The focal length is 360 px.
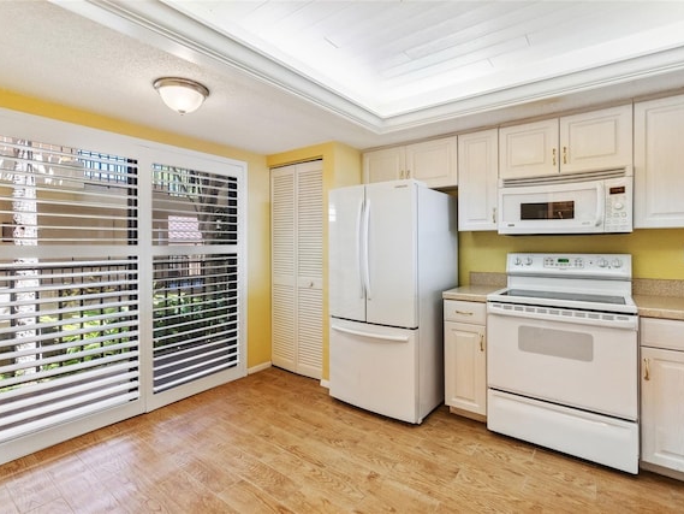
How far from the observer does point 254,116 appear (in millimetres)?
2660

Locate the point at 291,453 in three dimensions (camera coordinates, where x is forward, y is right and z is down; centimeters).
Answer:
(232, -32, 125)

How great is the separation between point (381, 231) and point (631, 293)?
1782 mm

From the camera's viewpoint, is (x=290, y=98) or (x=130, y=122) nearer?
(x=290, y=98)

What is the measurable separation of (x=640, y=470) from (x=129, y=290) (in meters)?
3.57

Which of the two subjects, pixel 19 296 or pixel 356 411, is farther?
pixel 356 411

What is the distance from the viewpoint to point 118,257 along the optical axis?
2752mm

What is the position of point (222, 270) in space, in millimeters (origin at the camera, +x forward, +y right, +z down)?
(3470, -1121, 124)

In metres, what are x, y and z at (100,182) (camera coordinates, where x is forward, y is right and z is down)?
(2.65, -1.73, -0.53)

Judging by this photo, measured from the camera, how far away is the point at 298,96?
2252mm

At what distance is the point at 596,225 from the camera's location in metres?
2.30

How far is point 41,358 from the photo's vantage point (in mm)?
2396

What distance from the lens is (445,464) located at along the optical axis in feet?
7.15

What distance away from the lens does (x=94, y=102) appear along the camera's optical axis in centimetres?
246

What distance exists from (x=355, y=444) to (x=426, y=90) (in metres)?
2.62

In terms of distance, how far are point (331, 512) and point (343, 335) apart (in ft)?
4.39

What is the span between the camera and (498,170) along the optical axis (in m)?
2.74

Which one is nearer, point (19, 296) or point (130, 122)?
point (19, 296)

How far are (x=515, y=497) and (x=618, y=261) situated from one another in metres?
1.69

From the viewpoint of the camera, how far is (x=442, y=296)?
279cm

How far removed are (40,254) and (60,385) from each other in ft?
2.89
